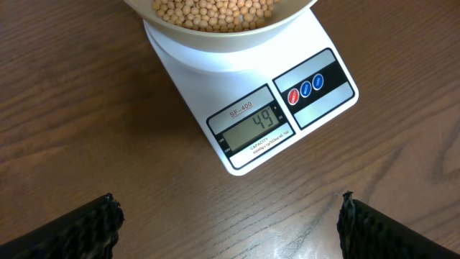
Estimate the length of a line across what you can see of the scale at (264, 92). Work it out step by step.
Actual size ≈ 15.0 cm
Edge pixels: (186, 103), (319, 22)
Size in pixels = √((319 - 186)² + (103 - 22)²) = 156 px
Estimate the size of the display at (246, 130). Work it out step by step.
Actual size ≈ 5.1 cm
Edge pixels: (227, 142), (274, 114)
Size in pixels = √((274 - 227)² + (142 - 114)²) = 55 px
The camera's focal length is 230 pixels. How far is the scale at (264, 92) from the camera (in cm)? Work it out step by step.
Distance = focal length · actual size / size in pixels = 230 · 15.0 / 156 = 22.1 cm
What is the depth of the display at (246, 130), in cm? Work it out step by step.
Distance = focal length · actual size / size in pixels = 230 · 5.1 / 55 = 21.3 cm
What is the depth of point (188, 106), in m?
0.211
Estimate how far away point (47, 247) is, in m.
0.061
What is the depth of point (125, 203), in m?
0.220
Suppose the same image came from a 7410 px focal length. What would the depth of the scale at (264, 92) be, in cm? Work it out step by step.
Distance = focal length · actual size / size in pixels = 7410 · 15.0 / 156 = 712.5 cm
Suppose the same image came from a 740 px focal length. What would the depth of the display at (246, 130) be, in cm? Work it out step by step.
Distance = focal length · actual size / size in pixels = 740 · 5.1 / 55 = 68.6 cm
